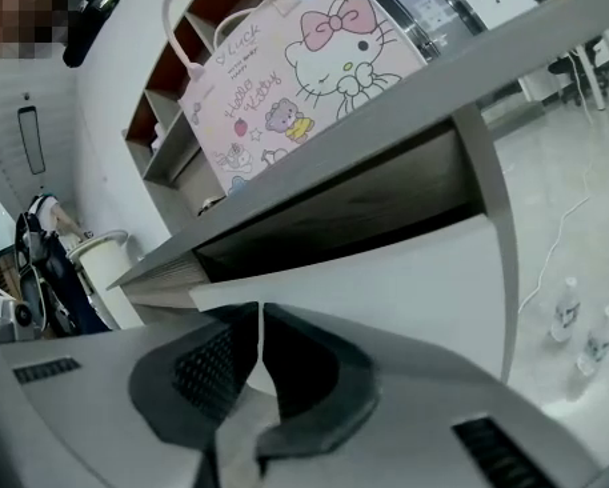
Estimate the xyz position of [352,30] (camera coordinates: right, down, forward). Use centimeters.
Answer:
(6.9, -24.0, 15.6)

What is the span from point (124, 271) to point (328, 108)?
1.542m

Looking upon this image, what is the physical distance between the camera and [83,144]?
1159mm

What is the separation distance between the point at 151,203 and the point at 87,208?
2.308m

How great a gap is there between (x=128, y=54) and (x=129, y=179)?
0.775m

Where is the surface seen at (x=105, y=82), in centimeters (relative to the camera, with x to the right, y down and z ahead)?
(-129.4, -103.9, 65.3)

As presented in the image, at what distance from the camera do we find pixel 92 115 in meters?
0.877

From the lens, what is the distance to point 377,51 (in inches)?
6.40

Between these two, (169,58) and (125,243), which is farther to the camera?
(125,243)

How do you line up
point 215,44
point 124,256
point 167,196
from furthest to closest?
point 124,256 → point 167,196 → point 215,44

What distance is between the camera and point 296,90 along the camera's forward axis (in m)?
0.216

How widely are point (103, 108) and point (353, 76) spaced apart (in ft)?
5.739

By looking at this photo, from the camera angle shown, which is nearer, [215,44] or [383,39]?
[383,39]

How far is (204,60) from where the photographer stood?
1.409 ft

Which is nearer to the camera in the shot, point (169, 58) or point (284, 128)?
point (284, 128)

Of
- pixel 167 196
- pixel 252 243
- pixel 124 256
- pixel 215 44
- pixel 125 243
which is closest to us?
pixel 252 243

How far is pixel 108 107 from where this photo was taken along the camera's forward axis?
747 mm

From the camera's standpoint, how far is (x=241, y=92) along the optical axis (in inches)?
9.31

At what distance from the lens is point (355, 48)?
0.168 metres

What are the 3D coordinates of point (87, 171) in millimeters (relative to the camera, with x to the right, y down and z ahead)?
(-2357, -701, 1328)

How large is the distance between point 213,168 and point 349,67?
0.900ft

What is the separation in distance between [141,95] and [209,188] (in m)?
0.439

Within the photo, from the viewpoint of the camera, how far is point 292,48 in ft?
0.616
